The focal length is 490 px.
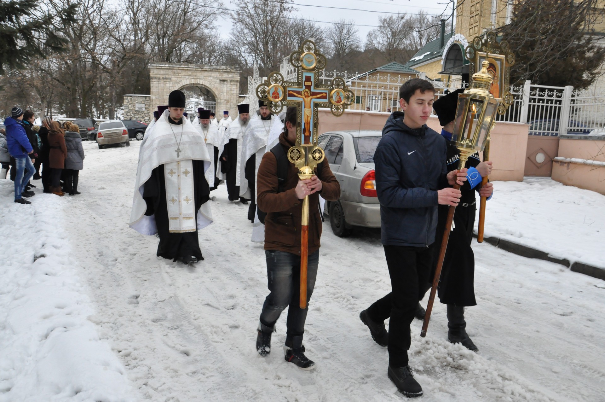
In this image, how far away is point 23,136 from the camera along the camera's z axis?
1011cm

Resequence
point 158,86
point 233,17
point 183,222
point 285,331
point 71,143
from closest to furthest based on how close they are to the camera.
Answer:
point 285,331 < point 183,222 < point 71,143 < point 158,86 < point 233,17

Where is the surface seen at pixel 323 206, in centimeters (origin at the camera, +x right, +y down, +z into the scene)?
(28, 7, 641)

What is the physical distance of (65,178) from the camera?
11656 millimetres

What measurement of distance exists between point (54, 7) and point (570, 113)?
13.9m

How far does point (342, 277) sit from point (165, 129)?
9.41ft

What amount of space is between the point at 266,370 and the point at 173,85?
34.0 metres

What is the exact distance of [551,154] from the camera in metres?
12.6

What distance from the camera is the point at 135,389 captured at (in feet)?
10.8

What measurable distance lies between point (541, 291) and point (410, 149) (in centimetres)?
330

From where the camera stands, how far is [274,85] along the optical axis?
10.7ft

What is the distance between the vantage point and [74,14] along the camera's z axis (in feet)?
33.2

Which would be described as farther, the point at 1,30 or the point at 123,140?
the point at 123,140

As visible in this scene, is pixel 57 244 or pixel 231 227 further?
pixel 231 227

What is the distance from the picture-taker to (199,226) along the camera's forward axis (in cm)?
654

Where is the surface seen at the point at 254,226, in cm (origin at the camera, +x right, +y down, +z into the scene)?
(-57, 31, 583)

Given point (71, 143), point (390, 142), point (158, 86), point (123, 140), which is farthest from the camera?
point (158, 86)

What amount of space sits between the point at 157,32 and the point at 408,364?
48.5 metres

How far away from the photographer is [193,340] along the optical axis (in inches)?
164

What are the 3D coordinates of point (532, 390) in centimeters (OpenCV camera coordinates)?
(159, 132, 338)

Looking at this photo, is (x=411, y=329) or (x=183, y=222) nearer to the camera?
(x=411, y=329)

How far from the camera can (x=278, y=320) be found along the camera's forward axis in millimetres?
4641

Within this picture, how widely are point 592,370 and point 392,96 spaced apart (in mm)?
10059
